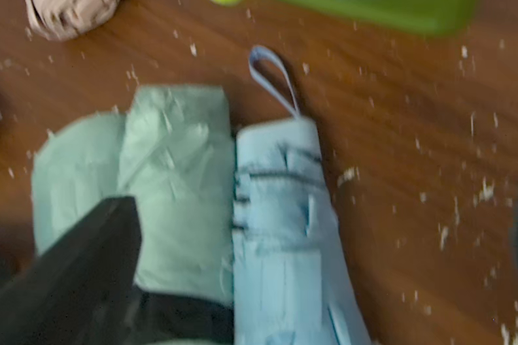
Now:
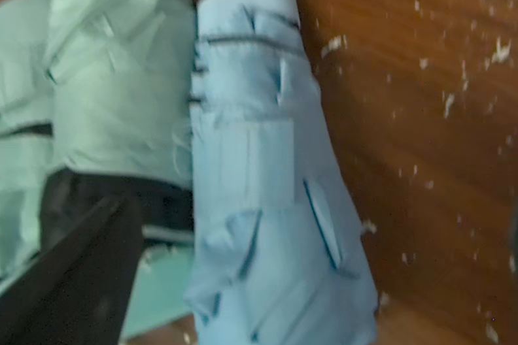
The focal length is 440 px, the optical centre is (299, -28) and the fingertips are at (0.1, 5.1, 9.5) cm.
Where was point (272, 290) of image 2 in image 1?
out of view
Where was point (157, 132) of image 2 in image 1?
[208, 255]
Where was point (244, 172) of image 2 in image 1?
[282, 297]
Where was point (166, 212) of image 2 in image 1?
[214, 329]
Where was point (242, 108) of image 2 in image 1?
[279, 238]
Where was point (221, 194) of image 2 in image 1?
[262, 315]
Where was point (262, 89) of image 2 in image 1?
[294, 221]
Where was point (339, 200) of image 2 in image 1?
[355, 323]
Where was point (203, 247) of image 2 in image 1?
out of view
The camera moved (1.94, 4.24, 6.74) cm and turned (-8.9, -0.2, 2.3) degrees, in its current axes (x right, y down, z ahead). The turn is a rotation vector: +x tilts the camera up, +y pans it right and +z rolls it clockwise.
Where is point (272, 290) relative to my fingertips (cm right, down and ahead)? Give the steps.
Match in image 1: out of view, so can't triangulate
Depth by eye ~ 16.3 cm
Right of the camera ~ -1.0 cm
Down from the camera ~ 11.0 cm
Offset = (right, down, depth) - fingertips = (-1.0, 11.0, 16.3) - (0.1, 5.1, 9.5) = (-1.1, 5.9, 6.8) cm
Between the fingers? no
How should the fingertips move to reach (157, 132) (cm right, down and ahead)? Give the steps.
Match in image 1: (208, 255)
Lens distortion: small
Corrected for the turn = (208, 255) rotated by (8.9, 0.2, -2.3) degrees = (226, 169)
Disparity in x = 226 - 157 = 69 px
Pixels from centre = 226 - 299 = -73 px
Depth = (focal length * move right - pixels from centre * move ahead) / disparity = (440 * 1.94 - (-73) * 6.74) / 69 = (853.6 - (-492.02)) / 69 = 1345.62 / 69 = 19.5 cm
Right of the camera ~ -6.3 cm
Down from the camera ~ 6.7 cm
Offset = (right, down, depth) - fingertips = (-6.3, 6.7, 19.5) - (0.1, 5.1, 9.5) = (-6.4, 1.6, 10.0) cm
Between the fingers? no
